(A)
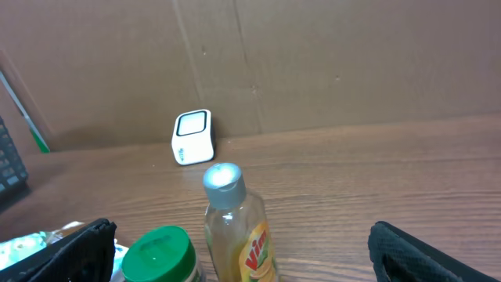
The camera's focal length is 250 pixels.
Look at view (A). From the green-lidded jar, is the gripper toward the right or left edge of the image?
Right
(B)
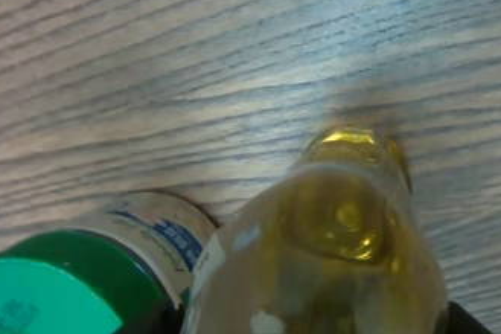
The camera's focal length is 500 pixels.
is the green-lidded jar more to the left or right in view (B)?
Left
